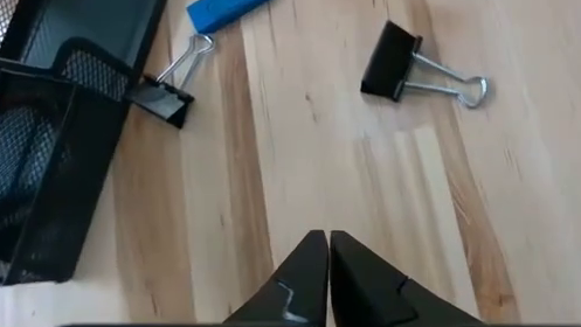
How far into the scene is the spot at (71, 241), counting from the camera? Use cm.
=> 21
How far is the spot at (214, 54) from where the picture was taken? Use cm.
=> 22
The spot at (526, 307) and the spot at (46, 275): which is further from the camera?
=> spot at (46, 275)
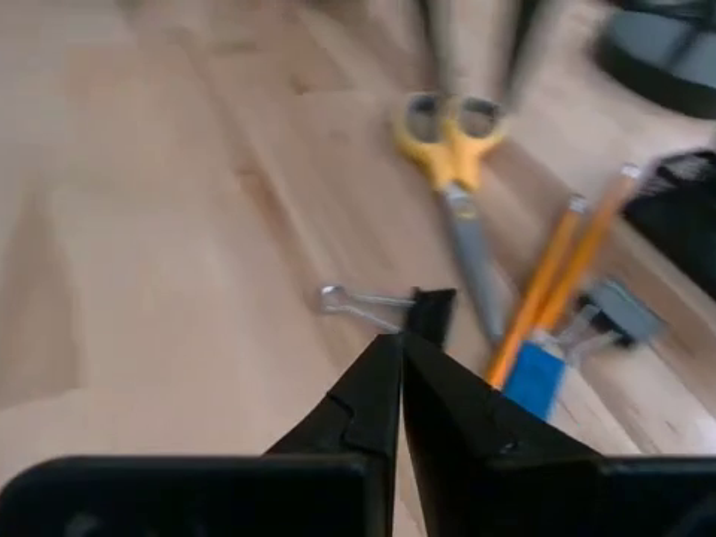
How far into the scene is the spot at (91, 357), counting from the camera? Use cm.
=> 17
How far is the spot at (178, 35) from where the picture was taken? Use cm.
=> 36
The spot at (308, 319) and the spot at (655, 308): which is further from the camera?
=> spot at (655, 308)
